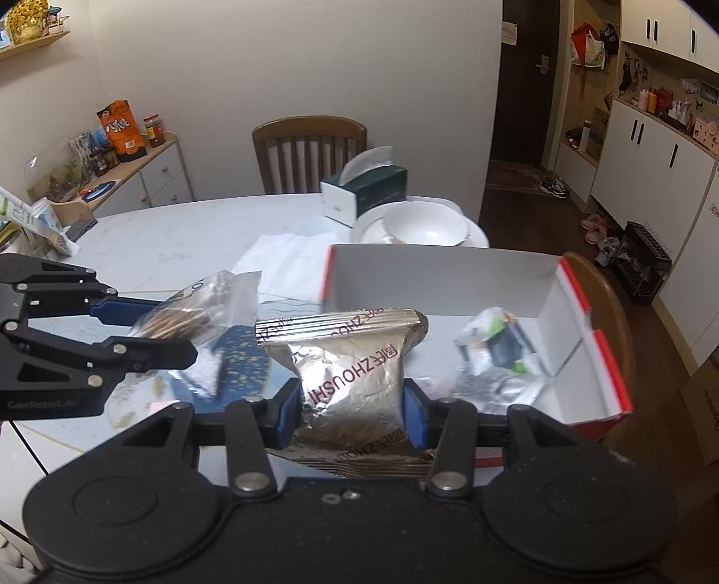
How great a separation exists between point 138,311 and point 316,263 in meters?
0.344

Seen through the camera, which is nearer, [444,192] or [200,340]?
[200,340]

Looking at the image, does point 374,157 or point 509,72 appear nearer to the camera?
point 374,157

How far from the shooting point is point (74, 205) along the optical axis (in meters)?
0.689

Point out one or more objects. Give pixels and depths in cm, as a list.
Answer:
- red box (605, 373): 23.8 cm
- crinkled silver foil packet (355, 373): 13.4 cm

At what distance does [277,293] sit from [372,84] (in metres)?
0.964

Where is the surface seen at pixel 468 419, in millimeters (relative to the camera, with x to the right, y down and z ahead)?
(31, 30, 83)

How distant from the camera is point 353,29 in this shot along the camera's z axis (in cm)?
85.7

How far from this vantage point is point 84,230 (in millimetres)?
674

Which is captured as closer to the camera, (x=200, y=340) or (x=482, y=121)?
(x=200, y=340)

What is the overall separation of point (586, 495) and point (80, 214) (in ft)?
3.668

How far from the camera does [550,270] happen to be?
0.351 metres

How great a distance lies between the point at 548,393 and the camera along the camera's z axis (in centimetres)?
33.3

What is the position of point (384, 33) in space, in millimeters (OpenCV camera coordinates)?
(111, -942, 861)

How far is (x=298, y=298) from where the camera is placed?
460 mm

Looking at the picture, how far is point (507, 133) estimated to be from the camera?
2424 millimetres

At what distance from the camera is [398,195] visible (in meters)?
0.603

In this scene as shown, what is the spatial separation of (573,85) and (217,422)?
10.453 feet
